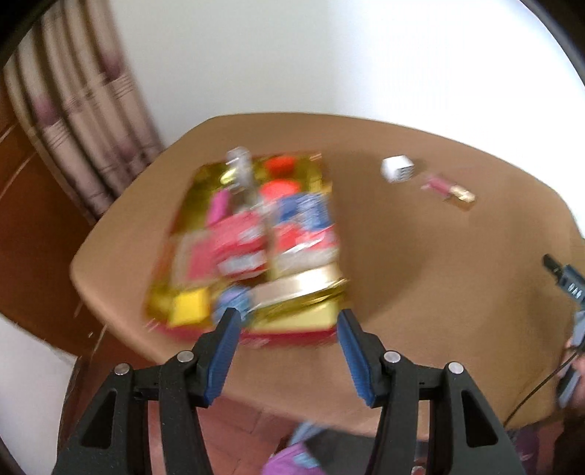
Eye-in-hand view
Judging by depth only, is the spot at pixel (409, 366) nearer to the viewer than the spot at pixel (405, 347)? (Y/N) Y.
In this picture, how far from the camera is the point @ (292, 334) in mm? Spell it out. One hundred eighty-two millimetres.
Which is farther from the spot the photo was taken from, the spot at pixel (336, 386) or the spot at pixel (436, 103)? The spot at pixel (436, 103).
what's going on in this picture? a blurry view of a wooden table with a divided box full of colorful bits and pieces, a couple of small items beside it, and a dark gripper at the bottom edge.
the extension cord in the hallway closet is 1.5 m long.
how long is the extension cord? the extension cord is 1.5 m long.
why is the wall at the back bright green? it's not green, it's white
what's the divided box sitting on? it's sitting on a brown wooden table.
